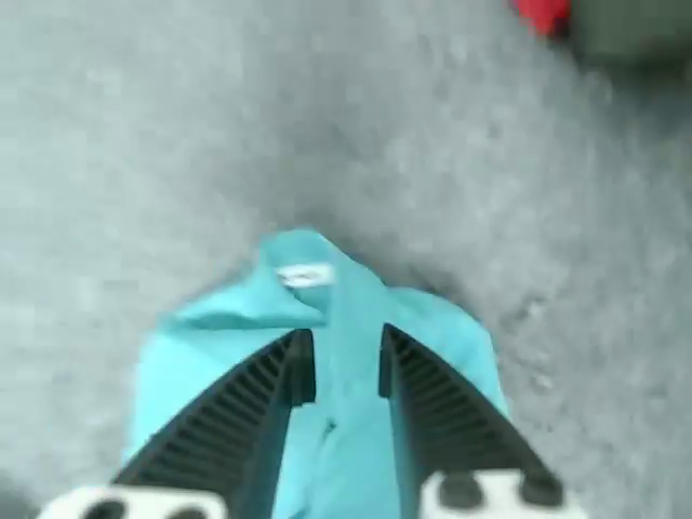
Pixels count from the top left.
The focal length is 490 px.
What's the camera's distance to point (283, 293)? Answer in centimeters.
22.8 centimeters
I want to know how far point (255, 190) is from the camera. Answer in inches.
10.0 inches
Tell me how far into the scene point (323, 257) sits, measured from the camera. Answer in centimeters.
23.0 centimeters
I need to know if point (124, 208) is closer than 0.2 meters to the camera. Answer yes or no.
No
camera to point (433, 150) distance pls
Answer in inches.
9.4 inches
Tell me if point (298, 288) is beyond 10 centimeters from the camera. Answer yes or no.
Yes
